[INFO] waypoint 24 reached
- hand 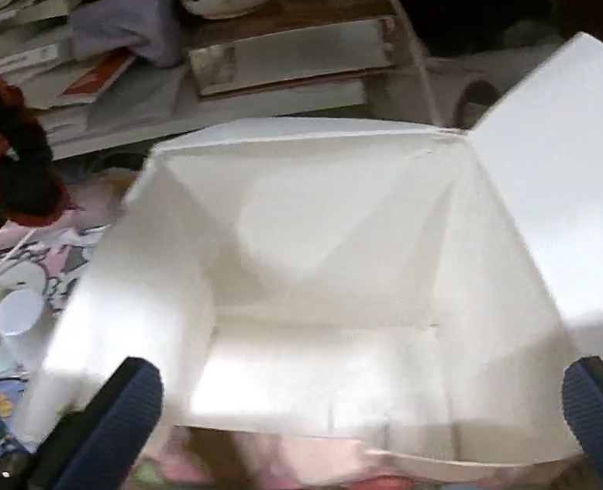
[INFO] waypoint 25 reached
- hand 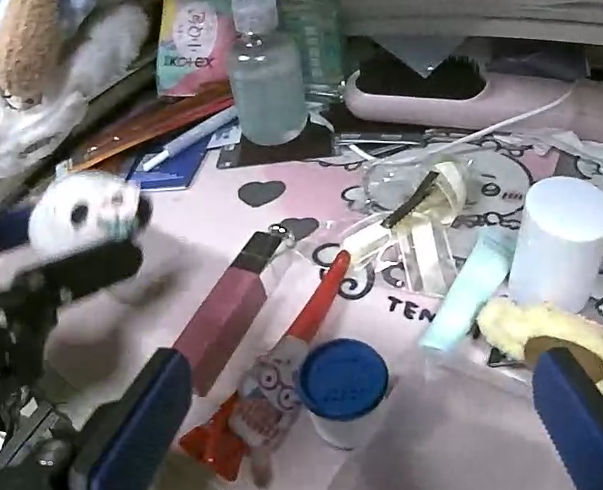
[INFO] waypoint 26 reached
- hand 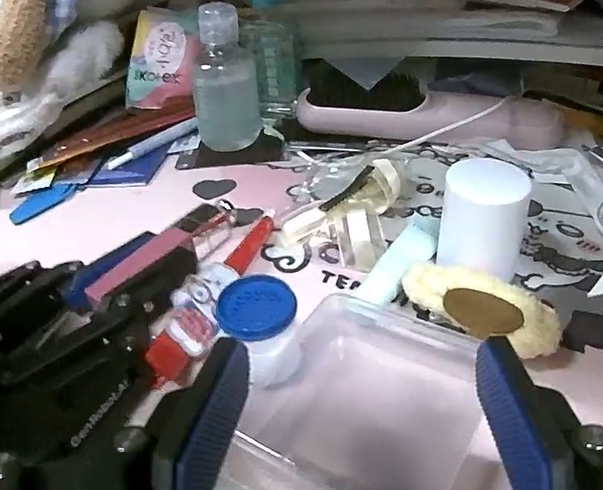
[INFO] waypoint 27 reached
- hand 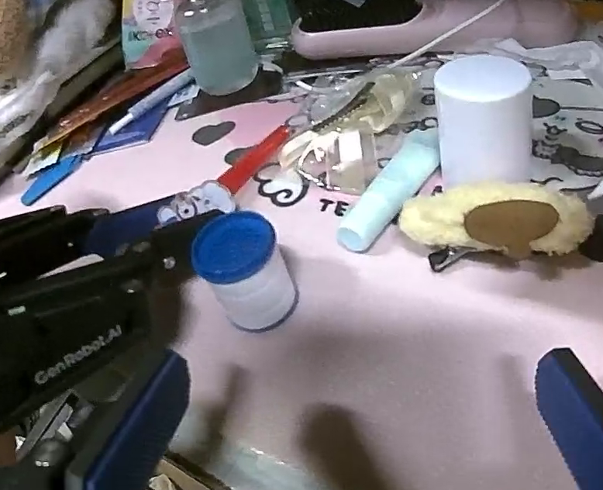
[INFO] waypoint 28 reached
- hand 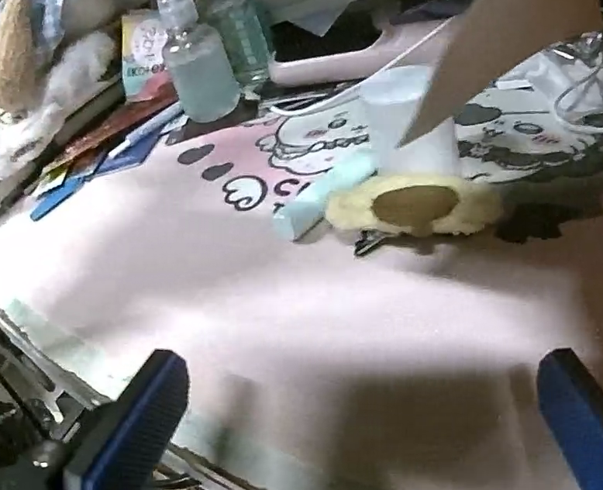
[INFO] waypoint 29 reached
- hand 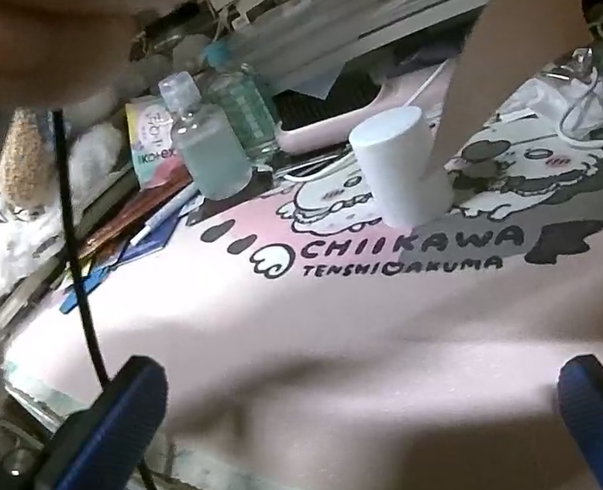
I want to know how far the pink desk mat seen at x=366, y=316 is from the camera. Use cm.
20.1 cm
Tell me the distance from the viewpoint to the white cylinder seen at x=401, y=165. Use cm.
21.7 cm
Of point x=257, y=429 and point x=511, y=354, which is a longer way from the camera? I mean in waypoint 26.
point x=257, y=429
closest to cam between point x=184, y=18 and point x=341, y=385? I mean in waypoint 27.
point x=341, y=385
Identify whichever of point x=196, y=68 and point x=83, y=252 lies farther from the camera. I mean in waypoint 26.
point x=196, y=68
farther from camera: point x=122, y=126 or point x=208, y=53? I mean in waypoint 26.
point x=122, y=126
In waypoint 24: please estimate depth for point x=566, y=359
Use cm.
12.8 cm
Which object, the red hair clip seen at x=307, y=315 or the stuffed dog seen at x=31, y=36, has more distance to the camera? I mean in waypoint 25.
the stuffed dog
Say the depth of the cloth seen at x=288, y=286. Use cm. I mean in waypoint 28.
20.0 cm
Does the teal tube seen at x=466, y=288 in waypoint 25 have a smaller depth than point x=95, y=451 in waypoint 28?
no
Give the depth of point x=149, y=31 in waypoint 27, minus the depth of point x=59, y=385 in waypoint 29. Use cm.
9.2 cm
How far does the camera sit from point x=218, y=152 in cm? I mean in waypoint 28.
32.2 cm
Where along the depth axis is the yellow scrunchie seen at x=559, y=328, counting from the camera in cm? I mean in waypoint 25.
15.4 cm
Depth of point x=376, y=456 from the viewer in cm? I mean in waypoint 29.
14.3 cm
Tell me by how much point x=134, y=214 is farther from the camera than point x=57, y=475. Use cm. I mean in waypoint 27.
13.1 cm
